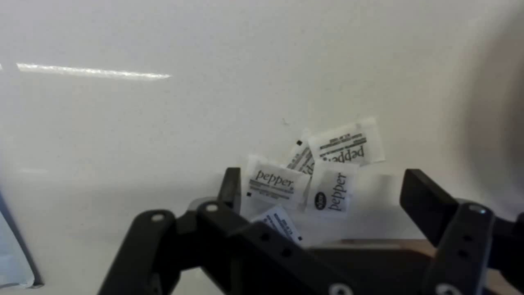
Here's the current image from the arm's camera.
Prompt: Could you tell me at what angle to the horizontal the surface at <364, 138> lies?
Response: Approximately 0 degrees.

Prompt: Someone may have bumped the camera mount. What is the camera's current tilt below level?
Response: Approximately 72 degrees.

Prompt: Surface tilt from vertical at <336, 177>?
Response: Approximately 87 degrees.

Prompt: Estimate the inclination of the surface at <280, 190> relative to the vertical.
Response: Approximately 86 degrees.

